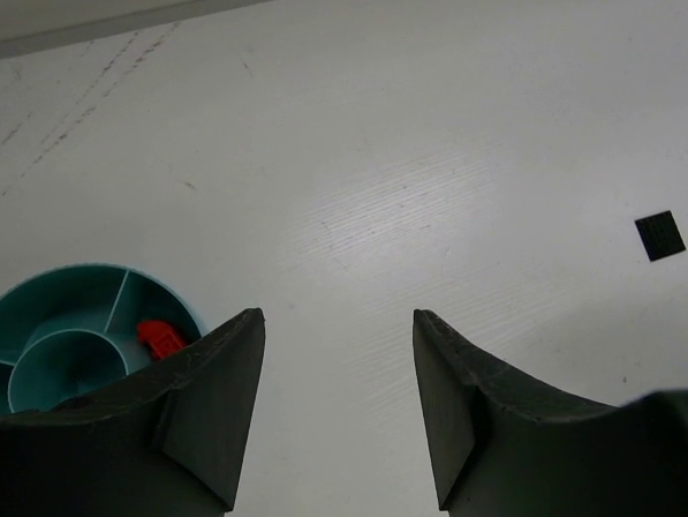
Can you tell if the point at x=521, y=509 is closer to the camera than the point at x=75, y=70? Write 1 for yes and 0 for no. 1
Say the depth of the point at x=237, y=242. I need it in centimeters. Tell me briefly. Roughly 40.4 cm from the viewpoint.
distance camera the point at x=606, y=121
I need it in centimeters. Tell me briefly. I'd estimate 50.4 cm.
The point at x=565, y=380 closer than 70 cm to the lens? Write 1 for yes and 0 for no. 1
